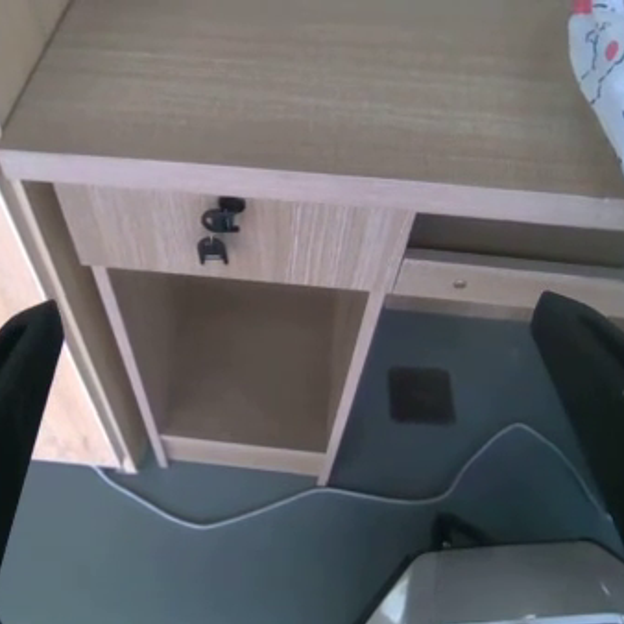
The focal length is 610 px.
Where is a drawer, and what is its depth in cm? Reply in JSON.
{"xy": [301, 242], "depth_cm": 51.7}
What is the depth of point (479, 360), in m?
1.168
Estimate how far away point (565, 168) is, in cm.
43.8
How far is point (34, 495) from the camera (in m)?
1.049
